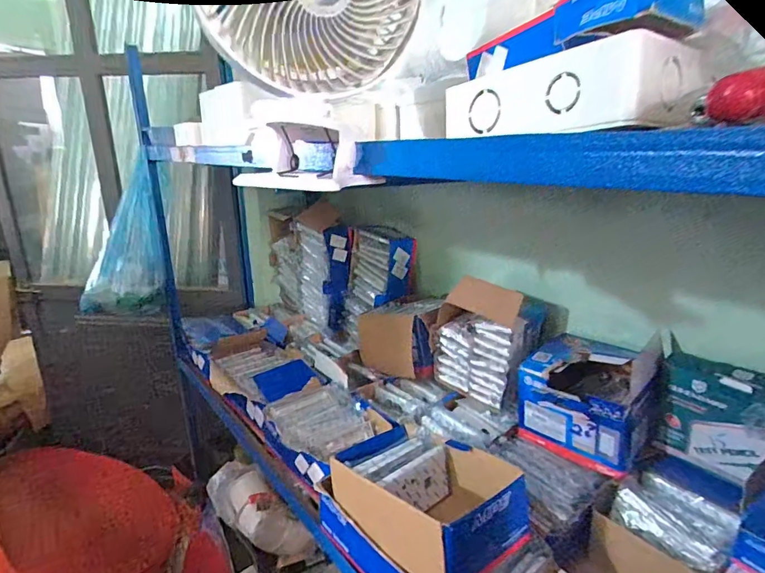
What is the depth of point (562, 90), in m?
0.287
